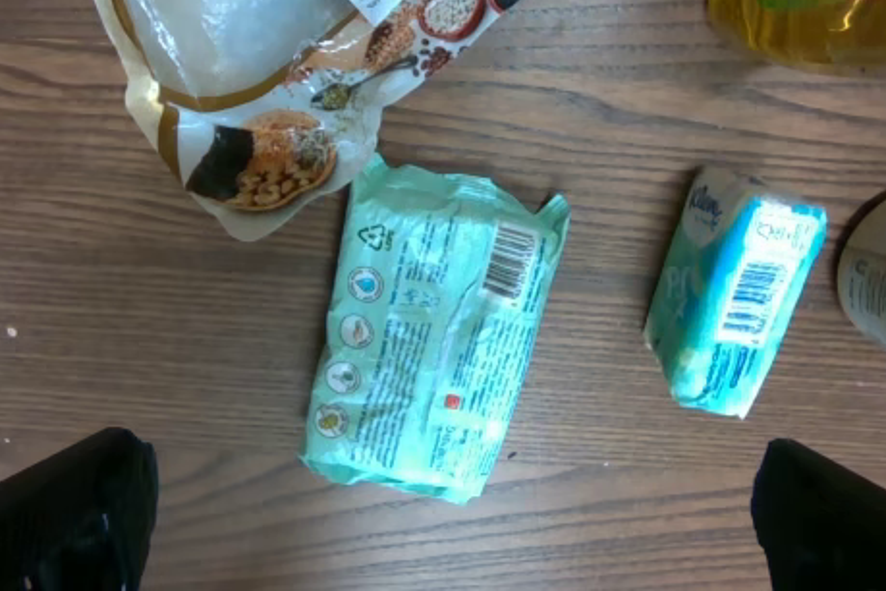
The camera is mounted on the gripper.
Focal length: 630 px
nearer the camera, the barcode label near (514, 250) or the small blue tissue pack near (749, 232): The small blue tissue pack.
true width of the small blue tissue pack near (749, 232): 47 millimetres.
physically larger of the small blue tissue pack near (749, 232), the green packet near (450, 253): The green packet.
the green packet near (450, 253) width (real): 74 millimetres.
